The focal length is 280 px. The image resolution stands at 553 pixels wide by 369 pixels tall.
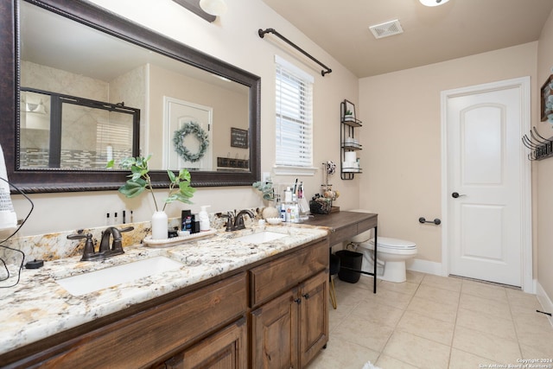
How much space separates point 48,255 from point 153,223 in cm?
41

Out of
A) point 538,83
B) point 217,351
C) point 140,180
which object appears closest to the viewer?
point 217,351

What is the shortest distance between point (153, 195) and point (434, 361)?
2.00 meters

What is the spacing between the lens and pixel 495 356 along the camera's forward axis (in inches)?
71.4

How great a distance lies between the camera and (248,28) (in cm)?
208

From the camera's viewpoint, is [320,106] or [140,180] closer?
[140,180]

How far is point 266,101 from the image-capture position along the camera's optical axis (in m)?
2.24

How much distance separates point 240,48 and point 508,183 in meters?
3.08

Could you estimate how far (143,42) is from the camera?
4.76 ft

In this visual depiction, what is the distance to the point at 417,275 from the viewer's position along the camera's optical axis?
3346 mm

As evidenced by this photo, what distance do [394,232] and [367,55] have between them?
2.20m

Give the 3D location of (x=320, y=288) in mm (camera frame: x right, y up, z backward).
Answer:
(272, -647, -1731)

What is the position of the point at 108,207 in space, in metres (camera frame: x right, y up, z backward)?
(-0.80, -0.11, -1.33)

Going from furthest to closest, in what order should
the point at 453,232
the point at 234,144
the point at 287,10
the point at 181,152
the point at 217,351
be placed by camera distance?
the point at 453,232, the point at 287,10, the point at 234,144, the point at 181,152, the point at 217,351

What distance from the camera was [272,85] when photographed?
90.7 inches

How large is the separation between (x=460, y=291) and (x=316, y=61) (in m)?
2.76

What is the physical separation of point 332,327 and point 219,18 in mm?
2403

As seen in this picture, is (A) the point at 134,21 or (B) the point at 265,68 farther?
(B) the point at 265,68

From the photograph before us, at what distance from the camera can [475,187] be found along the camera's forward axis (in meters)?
3.18

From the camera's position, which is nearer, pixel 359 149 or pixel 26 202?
pixel 26 202

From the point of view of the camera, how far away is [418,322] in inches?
88.7

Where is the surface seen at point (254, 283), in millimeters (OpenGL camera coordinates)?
(-97, -433, -1220)

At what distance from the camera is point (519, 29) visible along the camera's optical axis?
2578mm
